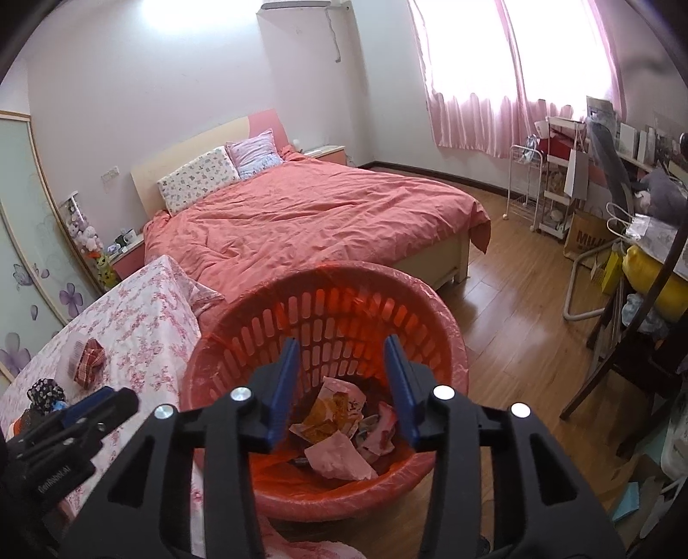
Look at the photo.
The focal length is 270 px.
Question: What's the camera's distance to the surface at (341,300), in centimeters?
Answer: 34.5 cm.

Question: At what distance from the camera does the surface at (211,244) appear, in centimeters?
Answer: 110.4 cm.

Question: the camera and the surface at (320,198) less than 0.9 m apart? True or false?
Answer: False.

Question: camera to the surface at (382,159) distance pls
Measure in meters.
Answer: 2.916 m.

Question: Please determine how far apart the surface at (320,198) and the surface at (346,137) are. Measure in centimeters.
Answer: 195.7 cm.

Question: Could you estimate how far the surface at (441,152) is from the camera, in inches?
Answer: 87.9 in.

